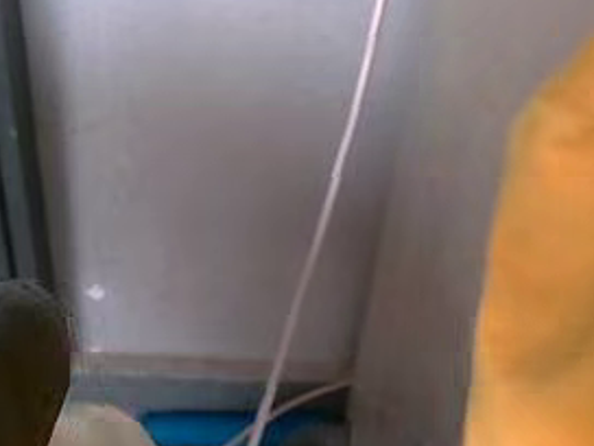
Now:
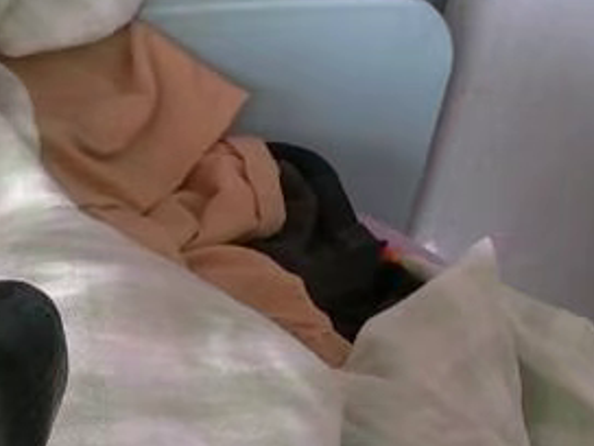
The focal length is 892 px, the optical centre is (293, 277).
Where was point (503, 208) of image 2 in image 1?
[152, 234]
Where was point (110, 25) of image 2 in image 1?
out of view
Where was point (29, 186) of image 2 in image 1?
out of view
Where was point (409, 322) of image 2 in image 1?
out of view
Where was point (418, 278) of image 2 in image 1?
out of view
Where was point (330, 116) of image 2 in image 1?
out of view
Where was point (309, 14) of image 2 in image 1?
out of view
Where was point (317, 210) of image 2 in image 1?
out of view
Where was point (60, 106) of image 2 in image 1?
out of view
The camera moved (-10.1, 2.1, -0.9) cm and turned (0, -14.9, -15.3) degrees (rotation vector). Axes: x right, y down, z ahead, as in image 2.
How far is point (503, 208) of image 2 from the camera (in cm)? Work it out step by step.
Same point in image 1: (152, 234)
Lens distortion: small
Corrected for the turn = (152, 234) rotated by (0, 14.9, 15.3) degrees = (399, 230)
Disparity in x = 399 - 503 = -104 px
Pixels from centre = 399 - 293 = 106 px
Depth = (focal length * move right - pixels from centre * move ahead) / disparity = (892 * (-10.1) - 106 * (-0.9)) / (-104) = (-9009.2 - (-95.4)) / (-104) = -8913.8 / (-104) = 85.7 cm
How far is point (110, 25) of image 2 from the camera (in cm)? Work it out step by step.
Same point in image 1: out of view, so can't triangulate
Estimated depth: about 32.5 cm
